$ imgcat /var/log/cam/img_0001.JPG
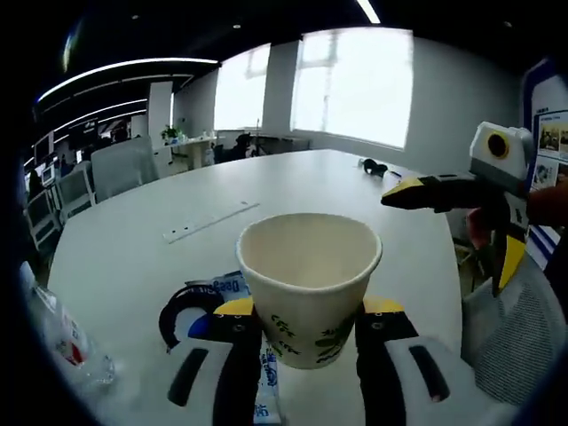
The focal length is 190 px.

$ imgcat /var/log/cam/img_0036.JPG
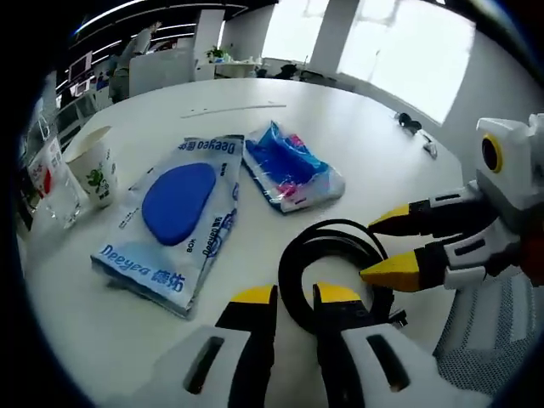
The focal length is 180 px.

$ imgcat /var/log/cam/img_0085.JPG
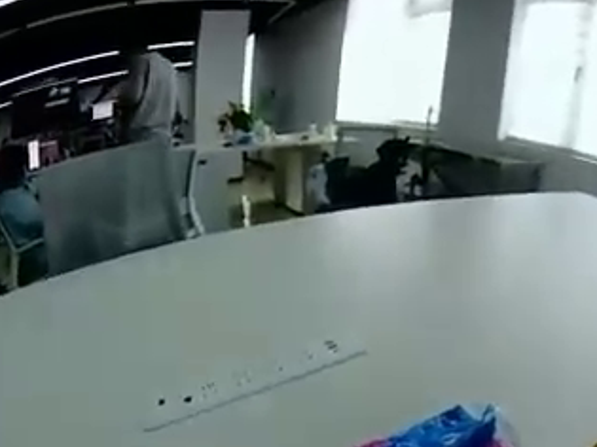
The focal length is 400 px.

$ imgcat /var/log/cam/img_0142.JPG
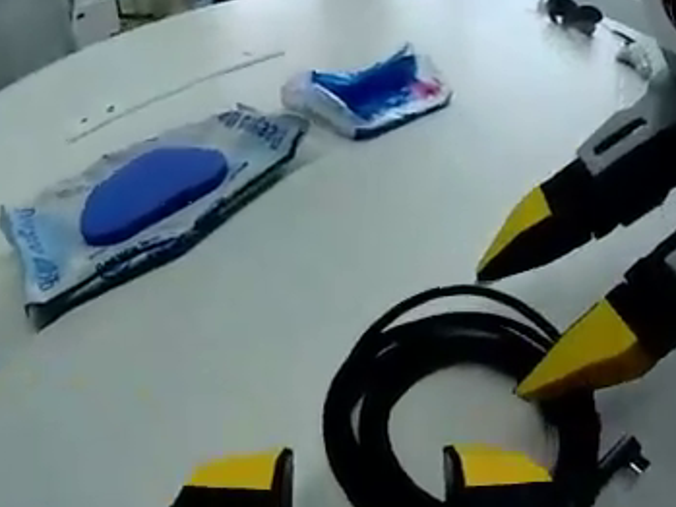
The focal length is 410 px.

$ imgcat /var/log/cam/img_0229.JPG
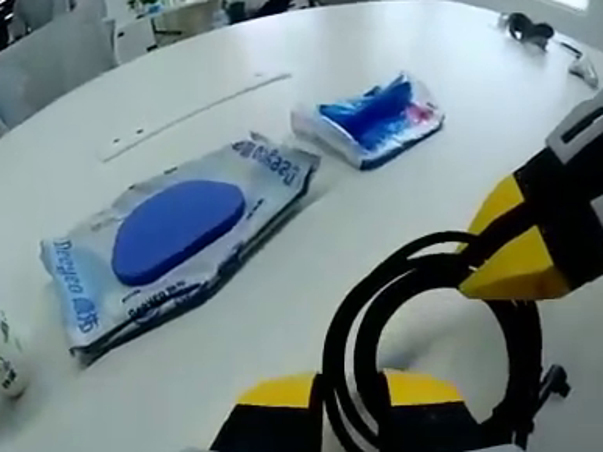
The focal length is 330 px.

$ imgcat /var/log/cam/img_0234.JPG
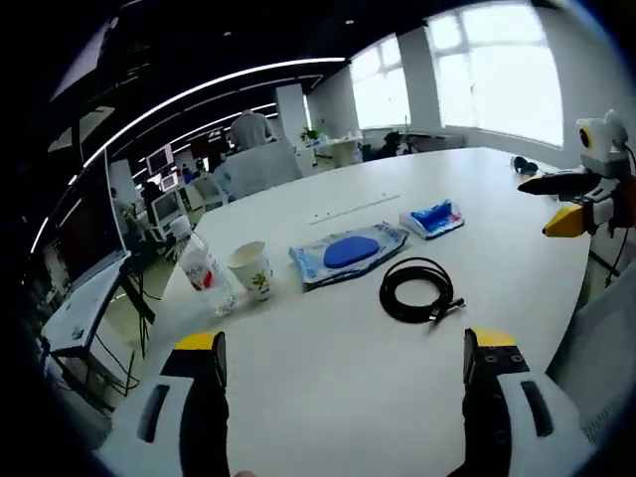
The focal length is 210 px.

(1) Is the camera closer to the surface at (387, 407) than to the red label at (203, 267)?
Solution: yes
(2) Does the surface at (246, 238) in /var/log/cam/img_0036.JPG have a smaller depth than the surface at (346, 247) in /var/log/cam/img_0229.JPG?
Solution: yes
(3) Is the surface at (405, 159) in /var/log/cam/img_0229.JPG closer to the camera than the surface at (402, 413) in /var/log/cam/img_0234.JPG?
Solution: no
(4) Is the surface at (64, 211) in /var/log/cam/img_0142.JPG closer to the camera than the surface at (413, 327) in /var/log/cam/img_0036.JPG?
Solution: no
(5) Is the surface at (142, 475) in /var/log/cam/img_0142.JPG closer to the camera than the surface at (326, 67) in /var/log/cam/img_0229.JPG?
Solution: yes
